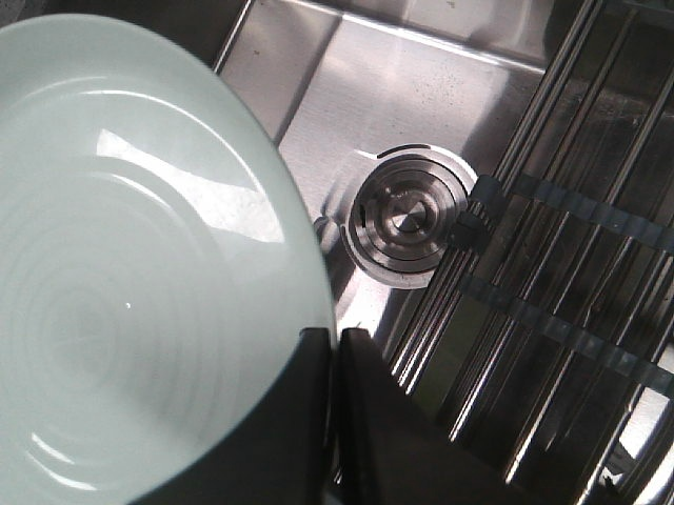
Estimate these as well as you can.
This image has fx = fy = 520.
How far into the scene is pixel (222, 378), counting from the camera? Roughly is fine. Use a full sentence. From the look of it, pixel (222, 378) is 0.15 m from the camera.
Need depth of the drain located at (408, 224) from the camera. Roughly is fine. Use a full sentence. From where the picture was taken, the drain located at (408, 224) is about 0.50 m away.
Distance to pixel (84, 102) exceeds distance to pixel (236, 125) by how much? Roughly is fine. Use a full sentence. With pixel (236, 125) set to zero depth, pixel (84, 102) sits at 0.02 m.
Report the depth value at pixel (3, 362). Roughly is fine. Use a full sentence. From the viewpoint of this photo, pixel (3, 362) is 0.17 m away.
